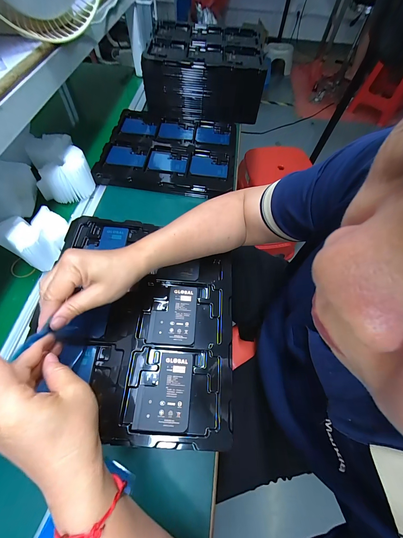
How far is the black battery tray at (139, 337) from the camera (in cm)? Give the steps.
Opposite edges: (147, 223), (147, 447)
True span: about 33.4 cm
Span in the image = 447 - 223 = 224 px
Focal length: about 230 px
Distance = focal length * true span / span in the image = 230 * 33.4 / 224 = 34.3 cm
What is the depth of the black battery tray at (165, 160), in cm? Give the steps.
Opposite edges: (103, 147), (236, 167)
True span: about 34.4 cm
Span in the image = sqrt((236 - 103)^2 + (167 - 147)^2) = 134 px
Distance = focal length * true span / span in the image = 230 * 34.4 / 134 = 59.0 cm
